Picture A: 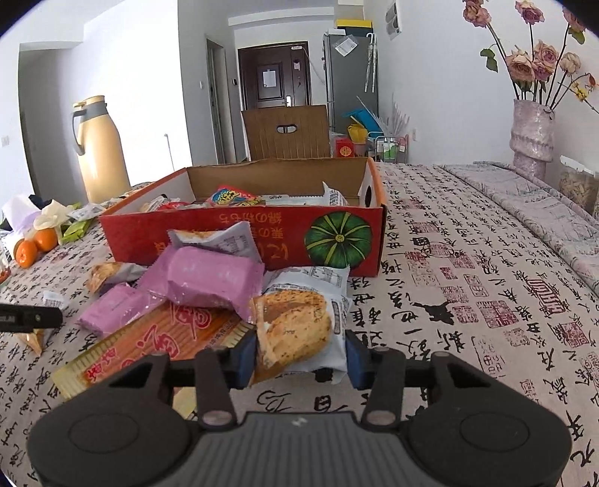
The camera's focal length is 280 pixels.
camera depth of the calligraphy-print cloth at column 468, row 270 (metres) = 0.252
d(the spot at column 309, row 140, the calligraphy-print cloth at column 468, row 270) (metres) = 1.102
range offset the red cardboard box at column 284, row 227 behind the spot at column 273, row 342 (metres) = 0.113
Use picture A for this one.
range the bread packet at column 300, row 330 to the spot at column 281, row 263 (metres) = 0.137
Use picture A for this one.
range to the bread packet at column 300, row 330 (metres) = 0.130
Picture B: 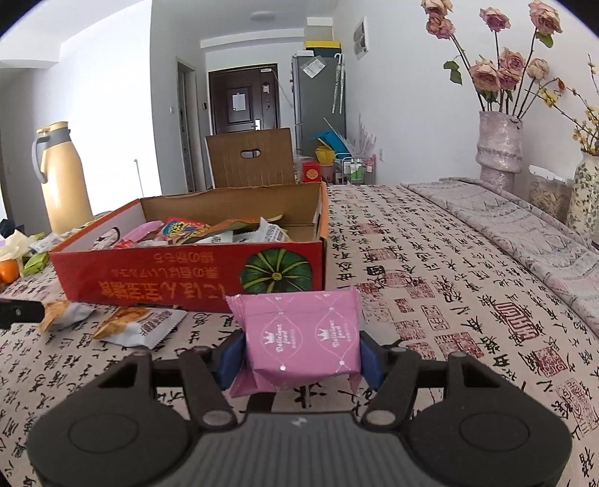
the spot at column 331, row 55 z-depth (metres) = 2.394
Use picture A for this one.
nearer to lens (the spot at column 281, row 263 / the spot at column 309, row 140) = spot at column 281, row 263
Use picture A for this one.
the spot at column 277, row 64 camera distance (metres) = 3.685
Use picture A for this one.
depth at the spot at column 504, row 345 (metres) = 0.166
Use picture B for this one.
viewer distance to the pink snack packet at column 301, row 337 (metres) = 0.127
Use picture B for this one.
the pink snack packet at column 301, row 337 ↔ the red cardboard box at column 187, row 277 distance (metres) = 0.140
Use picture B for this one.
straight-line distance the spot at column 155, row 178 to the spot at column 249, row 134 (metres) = 1.840
